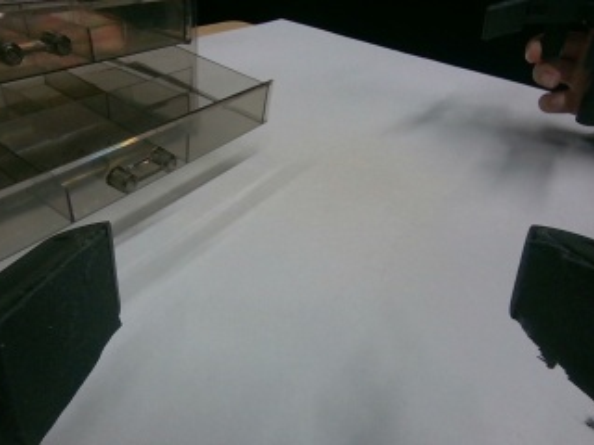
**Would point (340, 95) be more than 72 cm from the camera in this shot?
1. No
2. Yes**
1

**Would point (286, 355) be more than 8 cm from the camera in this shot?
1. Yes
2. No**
1

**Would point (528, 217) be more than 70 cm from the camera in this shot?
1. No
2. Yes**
1

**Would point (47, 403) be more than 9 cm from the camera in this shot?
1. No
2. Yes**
1

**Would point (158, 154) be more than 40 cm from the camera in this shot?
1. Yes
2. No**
2

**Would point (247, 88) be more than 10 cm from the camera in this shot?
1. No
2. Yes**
2

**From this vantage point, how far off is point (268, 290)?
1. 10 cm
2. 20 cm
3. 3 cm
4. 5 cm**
2

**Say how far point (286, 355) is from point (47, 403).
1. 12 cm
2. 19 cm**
1

